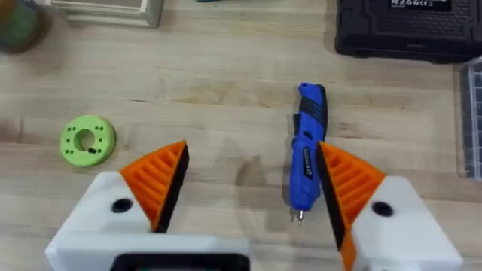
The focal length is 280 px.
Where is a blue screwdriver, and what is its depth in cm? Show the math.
Position in the image: (310, 120)
Endpoints: (305, 211), (312, 84)
Apparent size = sqrt((312 - 305)^2 + (211 - 84)^2) = 127 px
Real size ≈ 20.0 cm
Distance from the camera = focal length * real size / apparent size = 280 * 20.0 / 127 = 44.1 cm
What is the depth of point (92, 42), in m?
0.52
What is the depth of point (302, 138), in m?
0.43
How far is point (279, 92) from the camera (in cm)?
48.3
